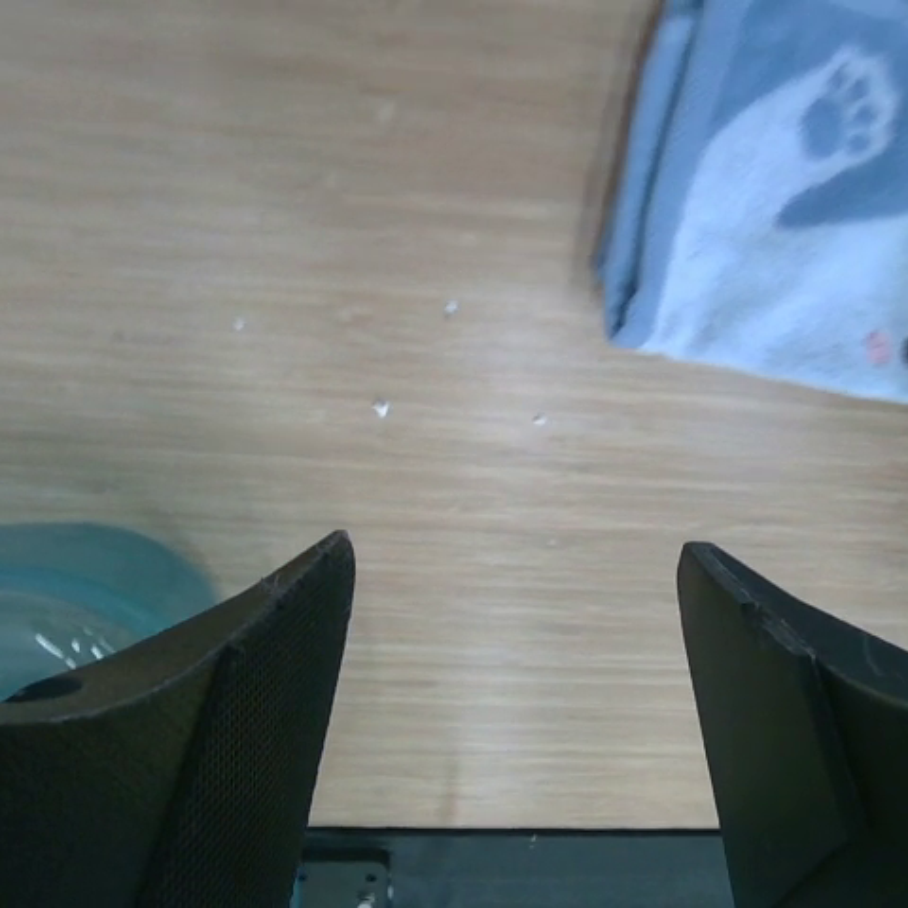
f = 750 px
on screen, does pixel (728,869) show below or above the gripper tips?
below

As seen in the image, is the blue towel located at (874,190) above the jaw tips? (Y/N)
Y

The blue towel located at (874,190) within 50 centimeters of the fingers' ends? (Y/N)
Y

